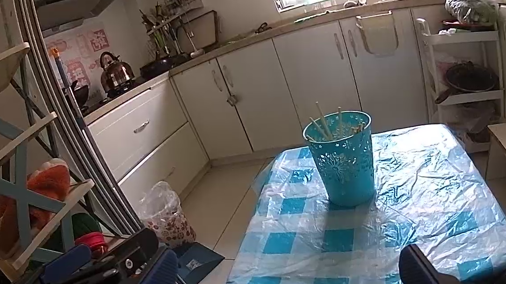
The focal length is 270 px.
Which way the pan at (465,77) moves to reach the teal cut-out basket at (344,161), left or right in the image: left.
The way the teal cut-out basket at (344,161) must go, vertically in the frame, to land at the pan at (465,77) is up.
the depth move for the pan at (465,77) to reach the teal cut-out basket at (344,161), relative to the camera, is closer
